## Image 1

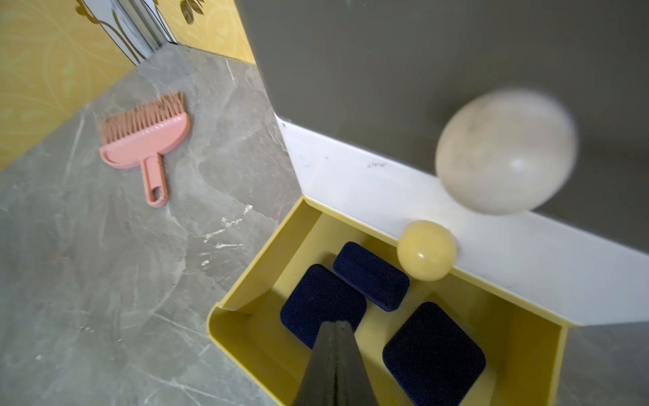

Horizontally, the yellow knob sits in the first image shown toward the right.
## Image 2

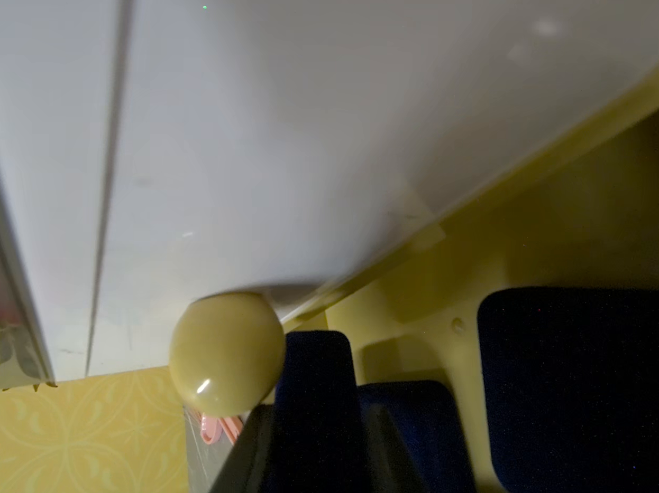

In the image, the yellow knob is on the left.
